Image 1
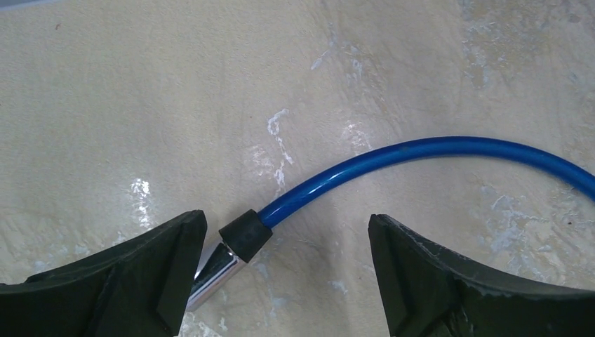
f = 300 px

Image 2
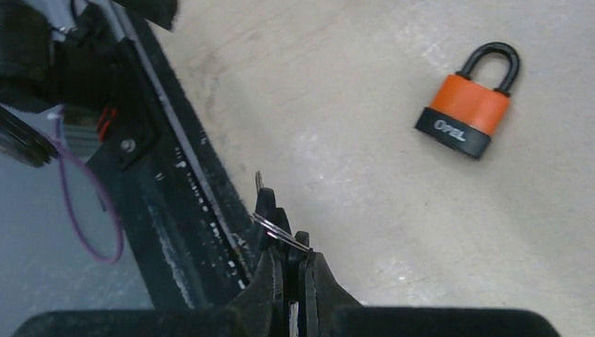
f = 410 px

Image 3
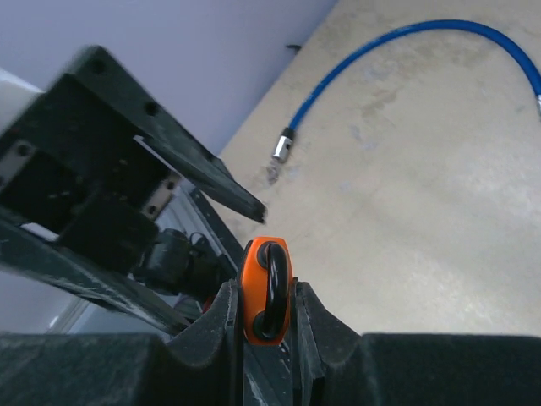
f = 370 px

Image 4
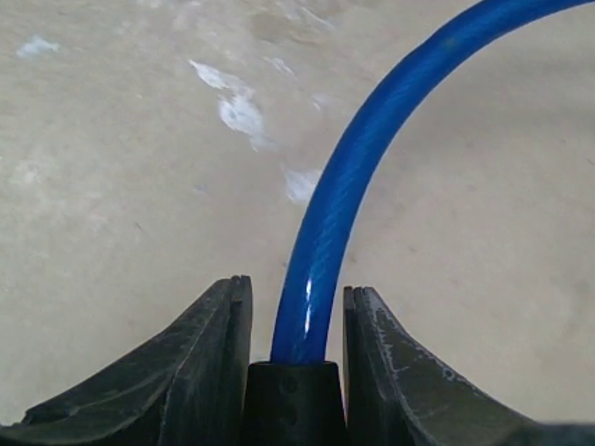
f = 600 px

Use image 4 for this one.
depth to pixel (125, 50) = 8.4 inches
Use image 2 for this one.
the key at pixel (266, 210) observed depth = 5.7 inches
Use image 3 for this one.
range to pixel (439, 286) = 15.3 inches
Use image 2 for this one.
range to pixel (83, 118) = 18.3 inches
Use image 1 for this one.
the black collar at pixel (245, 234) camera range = 6.4 inches
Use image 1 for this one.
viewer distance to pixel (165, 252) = 4.2 inches
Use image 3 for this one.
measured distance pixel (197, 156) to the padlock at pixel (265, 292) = 4.0 inches
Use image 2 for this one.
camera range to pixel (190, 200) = 15.3 inches
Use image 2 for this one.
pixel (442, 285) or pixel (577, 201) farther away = pixel (442, 285)
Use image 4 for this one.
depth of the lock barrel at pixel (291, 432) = 4.8 inches
